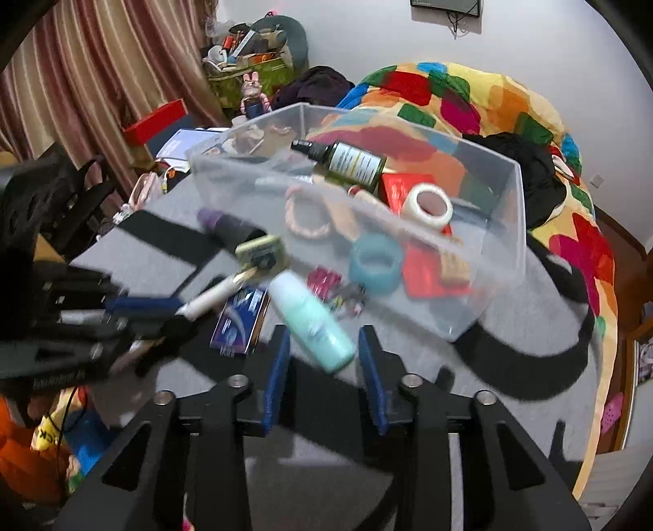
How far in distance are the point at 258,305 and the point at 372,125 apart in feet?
0.683

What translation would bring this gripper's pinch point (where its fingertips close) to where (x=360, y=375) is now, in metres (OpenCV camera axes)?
(0.021, 0.023, 0.004)

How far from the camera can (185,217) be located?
0.237 m

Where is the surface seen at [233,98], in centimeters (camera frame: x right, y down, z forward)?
(-63.1, -124.3, 142.3)

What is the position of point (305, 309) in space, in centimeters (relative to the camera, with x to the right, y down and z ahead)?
(-0.9, 2.2, 14.6)

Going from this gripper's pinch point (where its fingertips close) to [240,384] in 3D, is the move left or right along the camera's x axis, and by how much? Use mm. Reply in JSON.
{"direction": "left", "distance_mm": 28}

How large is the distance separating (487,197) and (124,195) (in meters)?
1.962

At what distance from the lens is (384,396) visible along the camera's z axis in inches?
2.84

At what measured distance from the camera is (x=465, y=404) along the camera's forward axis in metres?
0.063

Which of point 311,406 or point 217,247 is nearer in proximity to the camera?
point 311,406

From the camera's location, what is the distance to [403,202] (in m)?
0.198

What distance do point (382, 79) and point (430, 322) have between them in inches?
30.49

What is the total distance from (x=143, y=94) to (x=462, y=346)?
1.942 m

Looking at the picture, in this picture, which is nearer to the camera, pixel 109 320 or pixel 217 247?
pixel 109 320

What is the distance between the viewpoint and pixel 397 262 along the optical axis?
5.01 inches

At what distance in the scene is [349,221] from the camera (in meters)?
0.128

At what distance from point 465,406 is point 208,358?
14.2cm

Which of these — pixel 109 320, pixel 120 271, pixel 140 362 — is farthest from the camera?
pixel 120 271

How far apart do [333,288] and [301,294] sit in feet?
0.092

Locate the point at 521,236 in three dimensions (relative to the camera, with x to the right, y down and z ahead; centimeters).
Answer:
(10.4, -1.8, 10.0)

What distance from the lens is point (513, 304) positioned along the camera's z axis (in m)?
0.155

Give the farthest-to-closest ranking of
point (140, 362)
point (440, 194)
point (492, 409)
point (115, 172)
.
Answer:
point (115, 172)
point (440, 194)
point (140, 362)
point (492, 409)

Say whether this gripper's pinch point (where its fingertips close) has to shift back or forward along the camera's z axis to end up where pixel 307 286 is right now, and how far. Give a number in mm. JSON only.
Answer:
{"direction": "forward", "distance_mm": 44}

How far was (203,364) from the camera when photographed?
139mm

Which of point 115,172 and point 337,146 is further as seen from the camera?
point 115,172

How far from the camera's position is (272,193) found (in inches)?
5.98

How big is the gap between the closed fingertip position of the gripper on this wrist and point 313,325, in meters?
0.013
